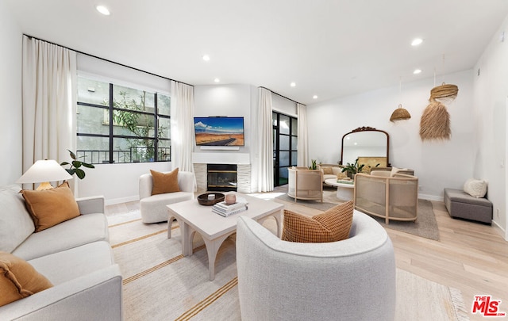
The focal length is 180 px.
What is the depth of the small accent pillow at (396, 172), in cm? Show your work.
Edge pixels: (389, 176), (407, 168)
True size ≈ 44.1 cm
Size in pixels = sqrt((407 - 389)^2 + (176 - 168)^2) = 20 px
Depth = focal length * true size / size in pixels = 180 * 44.1 / 20 = 396.9 cm
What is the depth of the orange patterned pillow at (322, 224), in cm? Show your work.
Edge pixels: (282, 229), (352, 220)
True size ≈ 36.8 cm
Size in pixels = sqrt((352 - 282)^2 + (229 - 220)^2) = 71 px
Depth = focal length * true size / size in pixels = 180 * 36.8 / 71 = 93.3 cm
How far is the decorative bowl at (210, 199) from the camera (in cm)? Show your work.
Edge pixels: (197, 199), (224, 197)
True size ≈ 34.7 cm
Size in pixels = sqrt((224 - 197)^2 + (199 - 197)^2) = 27 px
Depth = focal length * true size / size in pixels = 180 * 34.7 / 27 = 231.3 cm
